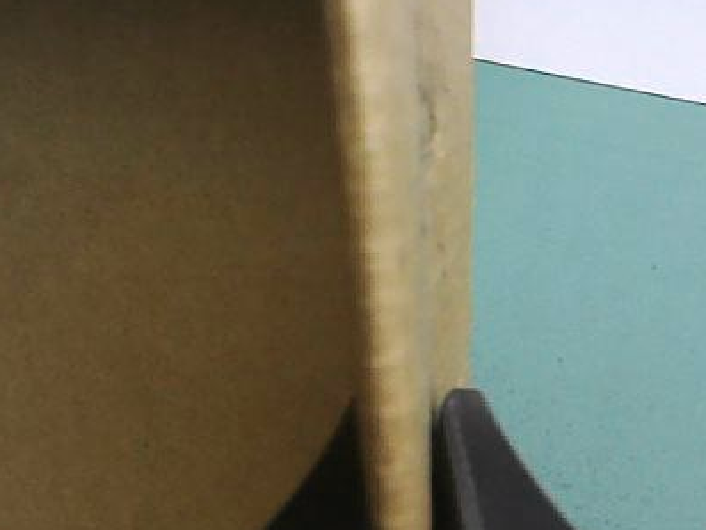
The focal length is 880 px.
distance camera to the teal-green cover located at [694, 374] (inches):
19.0
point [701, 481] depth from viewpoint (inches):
17.8
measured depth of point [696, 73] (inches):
23.8
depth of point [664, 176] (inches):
21.9
